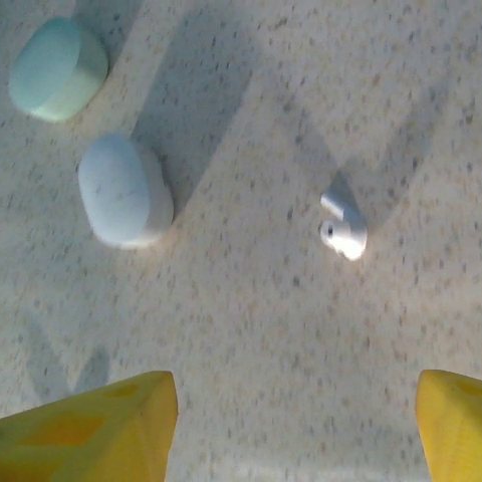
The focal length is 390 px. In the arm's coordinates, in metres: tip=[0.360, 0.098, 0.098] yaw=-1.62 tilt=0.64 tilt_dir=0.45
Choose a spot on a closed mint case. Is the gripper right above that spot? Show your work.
Closed mint case: at (58, 68)
Going straight down, the gripper lands at: (360, 340)
Error right in the picture ≈ -0.156 m
Error up in the picture ≈ 0.143 m
Picture right, in the arm's axes = (cos(yaw), sin(yaw)) = (cos(-1.62), sin(-1.62)) = (-0.049, -0.999)
Picture up, in the arm's axes = (-sin(yaw), cos(yaw)) = (0.999, -0.049)
Move = error right · picture right + error up · picture up = -0.156 · (-0.049, -0.999) + 0.143 · (0.999, -0.049) = (0.151, 0.149) m
Target = tip + move = (0.360, 0.098) + (0.151, 0.149) = (0.511, 0.247) m
Length of the move = √(0.151² + 0.149²) = 0.212 m
Lined up (within 0.02 m)? 0.212 ≥ 0.02, so no
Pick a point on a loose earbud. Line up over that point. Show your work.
Loose earbud: at (343, 229)
Going straight down, the gripper lands at: (360, 340)
Error right in the picture ≈ -0.002 m
Error up in the picture ≈ 0.048 m
Picture right, in the arm's axes = (cos(yaw), sin(yaw)) = (cos(-1.62), sin(-1.62)) = (-0.049, -0.999)
Picture up, in the arm's axes = (-sin(yaw), cos(yaw)) = (0.999, -0.049)
Move = error right · picture right + error up · picture up = -0.002 · (-0.049, -0.999) + 0.048 · (0.999, -0.049) = (0.048, 0.000) m
Target = tip + move = (0.360, 0.098) + (0.048, 0.000) = (0.408, 0.098) m
Length of the move = √(0.048² + 0.000²) = 0.048 m
Lined up already (within 0.02 m)? 0.048 ≥ 0.02, so no
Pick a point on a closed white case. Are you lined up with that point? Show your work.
Closed white case: at (124, 192)
Going straight down, the gripper lands at: (360, 340)
Error right in the picture ≈ -0.108 m
Error up in the picture ≈ 0.070 m
Picture right, in the arm's axes = (cos(yaw), sin(yaw)) = (cos(-1.62), sin(-1.62)) = (-0.049, -0.999)
Picture up, in the arm's axes = (-sin(yaw), cos(yaw)) = (0.999, -0.049)
Move = error right · picture right + error up · picture up = -0.108 · (-0.049, -0.999) + 0.070 · (0.999, -0.049) = (0.075, 0.104) m
Target = tip + move = (0.360, 0.098) + (0.075, 0.104) = (0.435, 0.202) m
Length of the move = √(0.075² + 0.104²) = 0.128 m
Lined up (within 0.02 m)? 0.128 ≥ 0.02, so no
